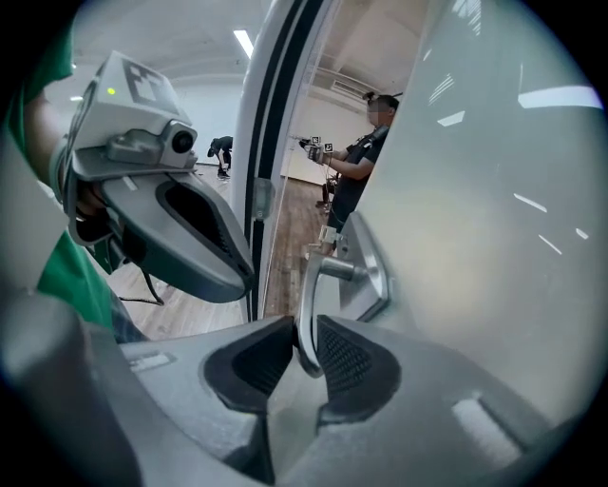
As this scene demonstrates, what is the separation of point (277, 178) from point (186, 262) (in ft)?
0.632

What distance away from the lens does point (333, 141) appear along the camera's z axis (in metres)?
3.489

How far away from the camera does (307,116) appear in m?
3.153

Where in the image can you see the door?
(494, 191)

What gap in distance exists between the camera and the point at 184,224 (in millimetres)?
73

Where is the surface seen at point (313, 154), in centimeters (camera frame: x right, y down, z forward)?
(5.2, -63.9, 93.4)

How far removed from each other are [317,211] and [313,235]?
920 millimetres

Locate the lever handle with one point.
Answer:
[306, 296]

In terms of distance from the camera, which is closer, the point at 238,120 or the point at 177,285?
the point at 177,285

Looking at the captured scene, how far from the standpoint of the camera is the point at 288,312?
3.812 ft

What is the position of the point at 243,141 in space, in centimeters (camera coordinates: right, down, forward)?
(-8.4, -13.7, 16.0)

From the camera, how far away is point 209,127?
290.2 centimetres

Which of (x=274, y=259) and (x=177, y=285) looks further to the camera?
(x=274, y=259)

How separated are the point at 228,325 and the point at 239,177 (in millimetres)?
1060

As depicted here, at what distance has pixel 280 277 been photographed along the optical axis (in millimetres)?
1428

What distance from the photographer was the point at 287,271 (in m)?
1.509

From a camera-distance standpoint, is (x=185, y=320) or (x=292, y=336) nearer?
(x=292, y=336)

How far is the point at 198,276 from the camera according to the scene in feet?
0.222

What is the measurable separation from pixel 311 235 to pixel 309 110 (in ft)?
11.714
